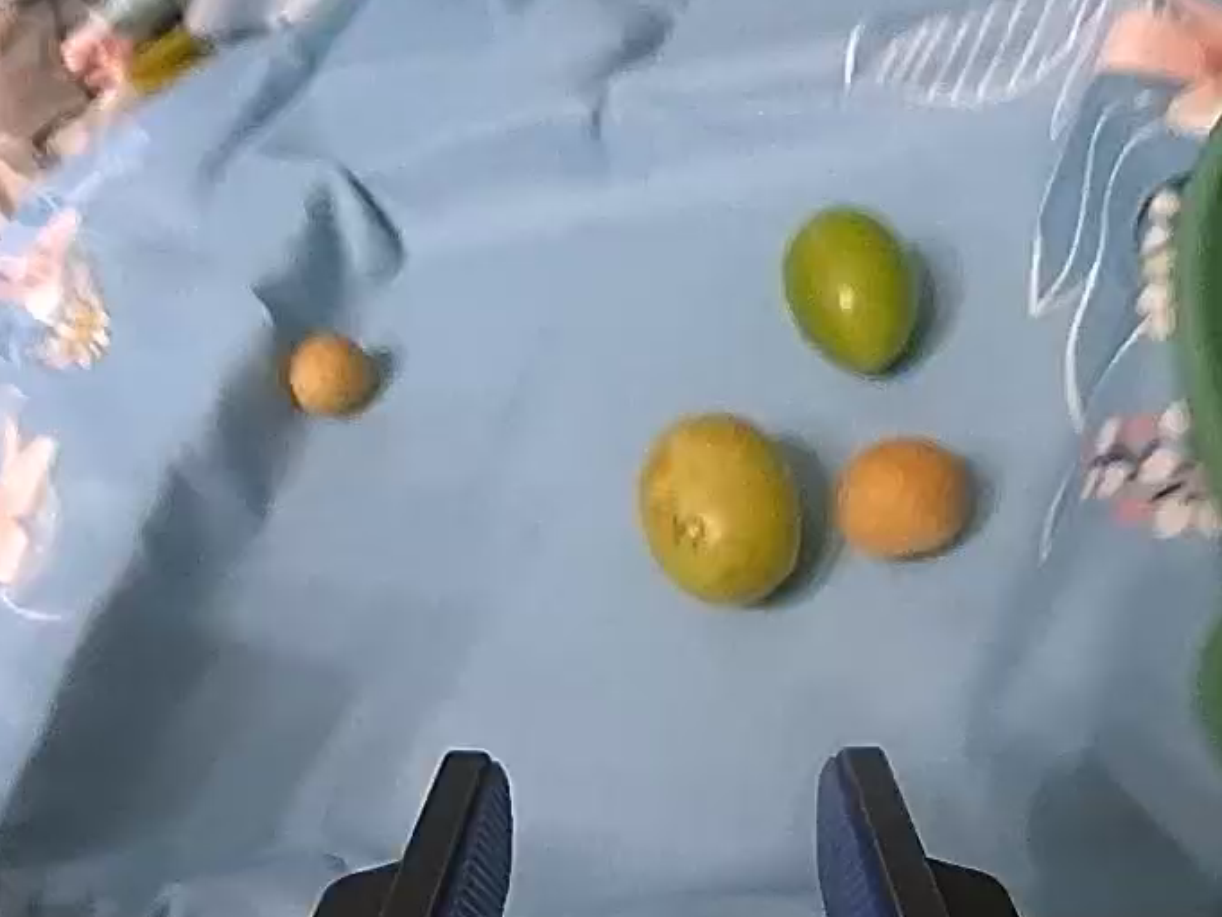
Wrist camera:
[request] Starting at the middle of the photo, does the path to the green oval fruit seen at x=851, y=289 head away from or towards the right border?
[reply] towards
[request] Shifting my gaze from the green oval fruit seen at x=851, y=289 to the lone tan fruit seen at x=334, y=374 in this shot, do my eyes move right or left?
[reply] left
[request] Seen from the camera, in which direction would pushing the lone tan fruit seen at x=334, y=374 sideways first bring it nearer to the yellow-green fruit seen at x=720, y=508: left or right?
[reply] right
